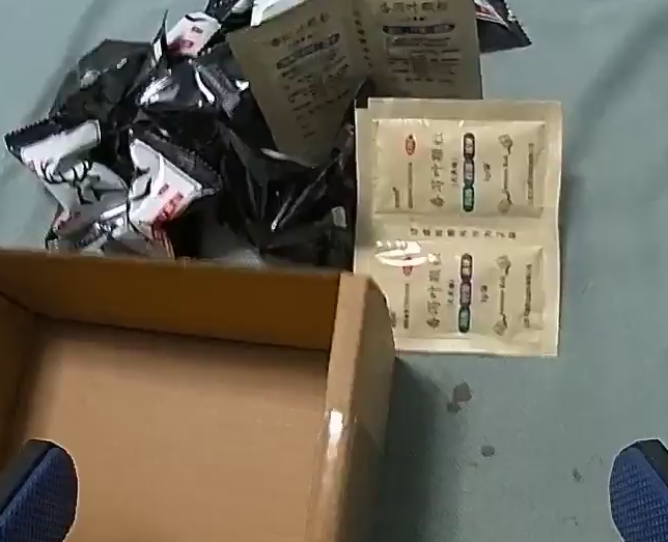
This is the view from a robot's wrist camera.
(1) How far from the camera would you say point (239, 296) is? A rough figure will do.
Solution: approx. 0.20 m
(2) How far off is point (210, 83) from whoever took this picture? A rough figure will do.
Solution: approx. 0.25 m
(3) how far away is point (210, 83) from point (239, 296)
A rough figure will do.
Solution: approx. 0.10 m
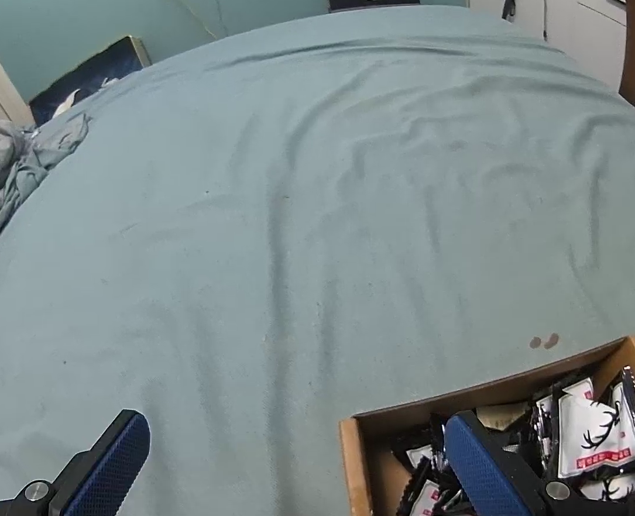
(4) How far from the camera would you say point (473, 372) is? A rough figure will do.
Solution: approx. 0.21 m
(5) How far off is point (99, 491) from whoever took this picture? A rough figure will do.
Solution: approx. 0.06 m
(6) how far away is point (95, 513) from point (473, 372)
A rough figure will do.
Solution: approx. 0.22 m
